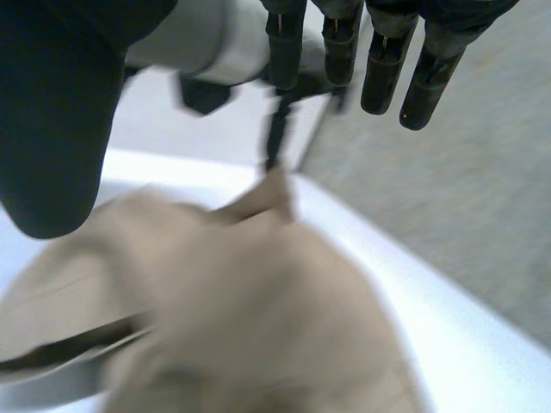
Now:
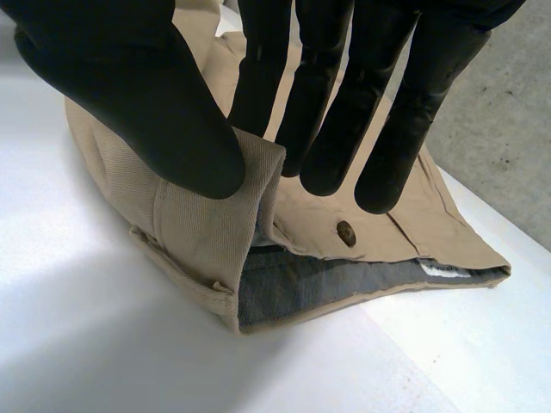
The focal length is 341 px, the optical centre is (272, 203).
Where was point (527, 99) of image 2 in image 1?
out of view
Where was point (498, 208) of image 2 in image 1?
out of view
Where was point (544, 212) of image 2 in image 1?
out of view
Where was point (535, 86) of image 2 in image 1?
out of view
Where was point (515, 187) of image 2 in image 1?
out of view
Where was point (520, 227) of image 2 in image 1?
out of view
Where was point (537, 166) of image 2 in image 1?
out of view
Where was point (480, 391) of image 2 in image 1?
out of view
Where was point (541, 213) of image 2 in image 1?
out of view
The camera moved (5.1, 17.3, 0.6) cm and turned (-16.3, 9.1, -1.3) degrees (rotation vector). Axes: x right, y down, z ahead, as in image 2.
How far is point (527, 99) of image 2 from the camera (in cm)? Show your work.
In image 1: out of view, so can't triangulate
Depth by eye ~ 56.7 cm
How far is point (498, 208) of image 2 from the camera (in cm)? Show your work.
In image 1: out of view, so can't triangulate
Depth by eye ~ 61.7 cm
